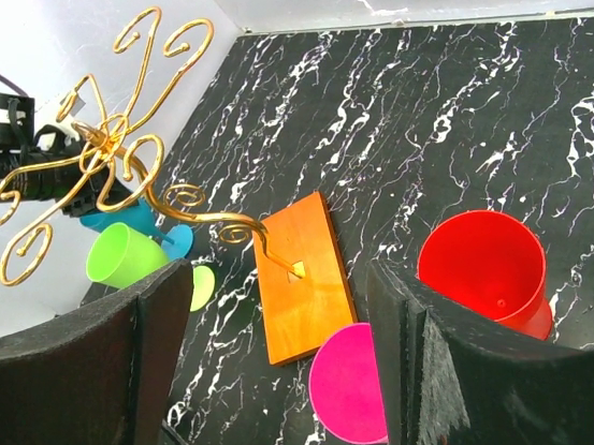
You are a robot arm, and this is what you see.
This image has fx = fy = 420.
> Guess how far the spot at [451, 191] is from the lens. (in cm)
Depth: 50.5 cm.
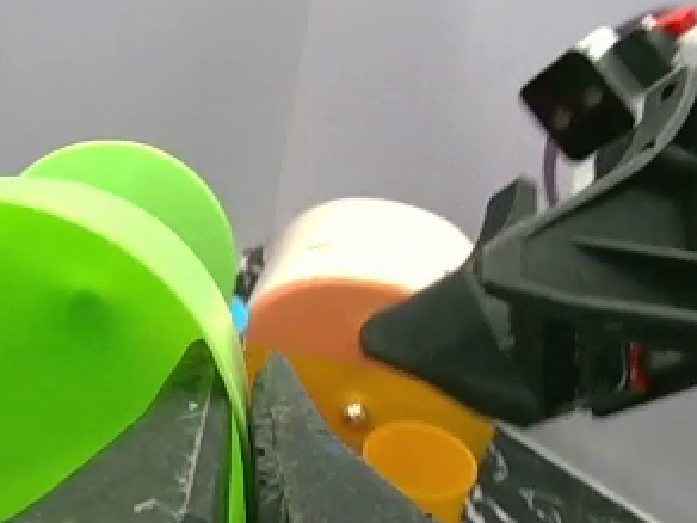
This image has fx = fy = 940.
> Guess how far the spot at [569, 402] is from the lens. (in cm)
Depth: 34.0 cm.
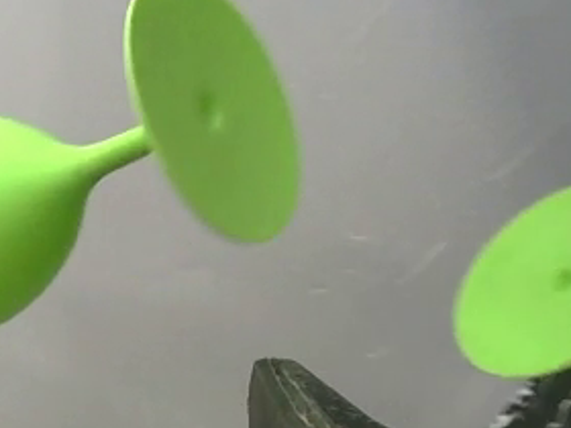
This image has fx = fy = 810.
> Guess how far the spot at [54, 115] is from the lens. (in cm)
Depth: 65.6 cm.
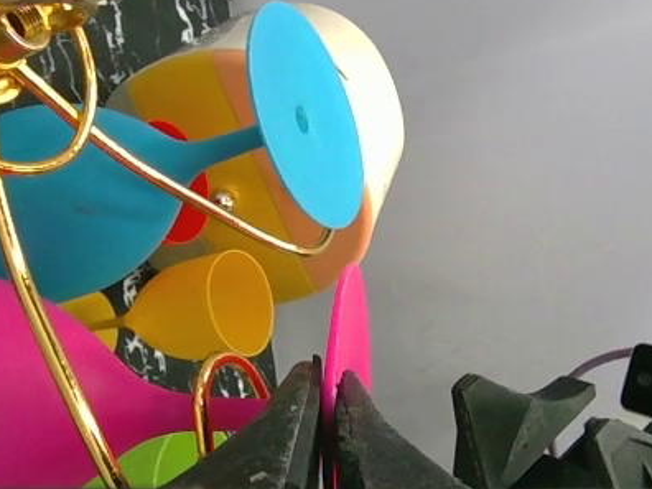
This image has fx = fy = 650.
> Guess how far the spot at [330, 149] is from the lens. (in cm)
Depth: 22.8 cm.
